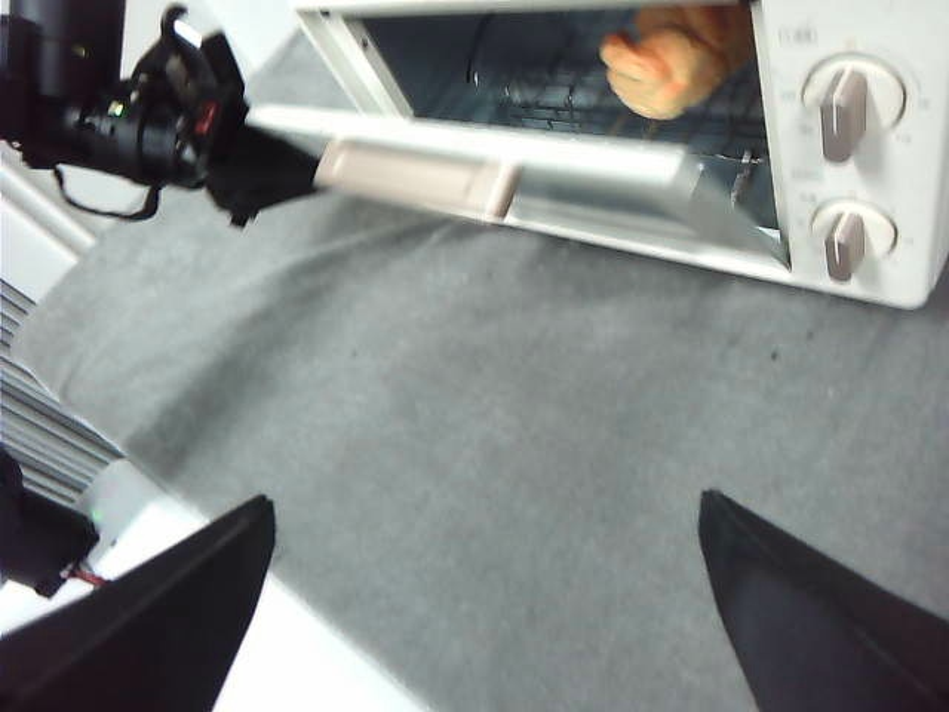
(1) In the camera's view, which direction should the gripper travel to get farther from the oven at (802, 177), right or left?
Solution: left
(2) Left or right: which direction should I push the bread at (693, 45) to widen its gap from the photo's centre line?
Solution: right
